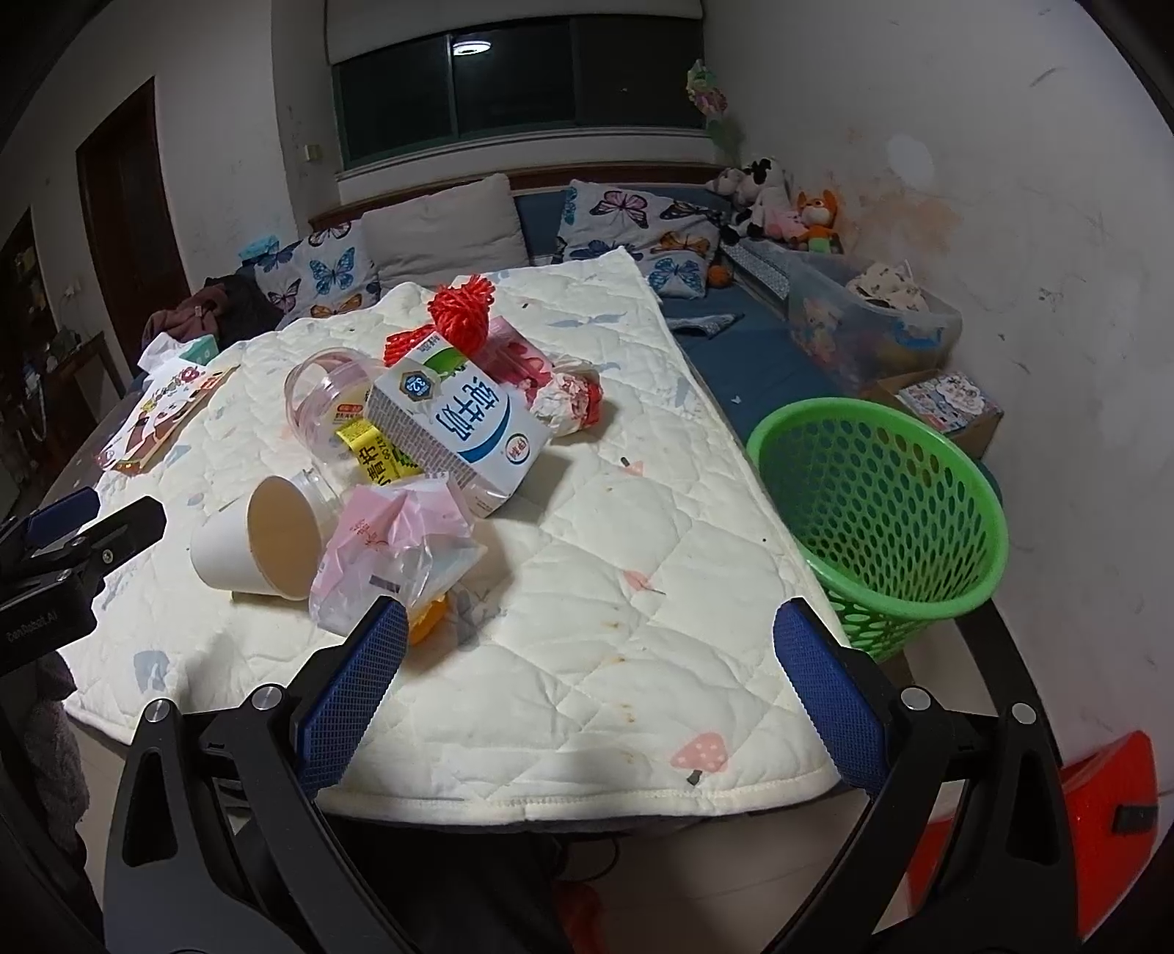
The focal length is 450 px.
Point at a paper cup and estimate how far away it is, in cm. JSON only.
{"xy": [263, 544], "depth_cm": 20.6}
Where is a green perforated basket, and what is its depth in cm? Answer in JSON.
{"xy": [899, 525], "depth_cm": 44.5}
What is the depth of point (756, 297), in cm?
141.8
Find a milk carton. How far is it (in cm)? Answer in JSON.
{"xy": [467, 425], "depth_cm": 26.3}
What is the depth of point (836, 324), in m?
0.889
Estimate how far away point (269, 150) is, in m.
1.215
